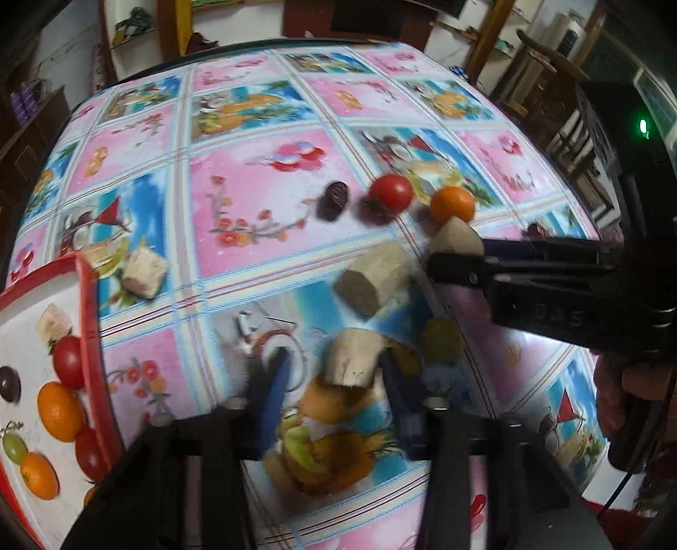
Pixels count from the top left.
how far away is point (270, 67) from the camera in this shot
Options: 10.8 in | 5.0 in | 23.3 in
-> 10.8 in
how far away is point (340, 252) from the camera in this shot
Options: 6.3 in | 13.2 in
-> 6.3 in
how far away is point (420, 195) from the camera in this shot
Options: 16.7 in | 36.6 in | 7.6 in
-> 7.6 in
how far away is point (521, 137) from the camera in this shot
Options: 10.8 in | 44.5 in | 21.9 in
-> 10.8 in
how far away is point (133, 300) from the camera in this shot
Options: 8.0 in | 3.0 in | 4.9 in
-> 4.9 in
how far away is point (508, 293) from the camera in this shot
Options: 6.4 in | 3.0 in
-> 3.0 in
